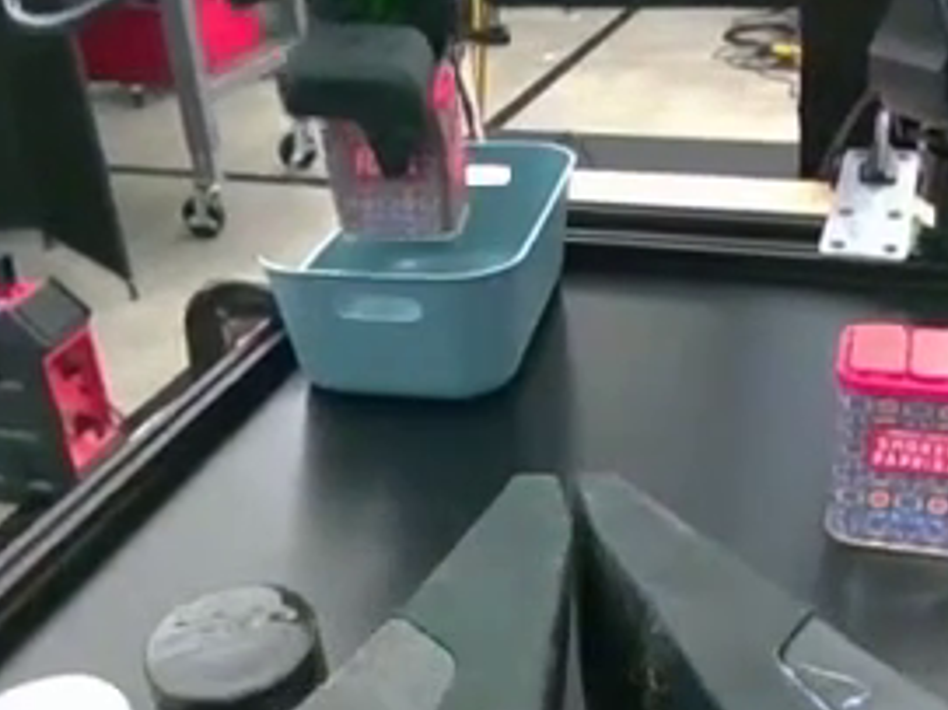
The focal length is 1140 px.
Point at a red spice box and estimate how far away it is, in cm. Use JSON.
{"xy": [925, 379], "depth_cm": 42.3}
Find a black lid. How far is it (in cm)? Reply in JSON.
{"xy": [232, 648], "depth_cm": 27.8}
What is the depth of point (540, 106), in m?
3.801
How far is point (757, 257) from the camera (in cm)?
68.5
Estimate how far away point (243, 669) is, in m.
0.273
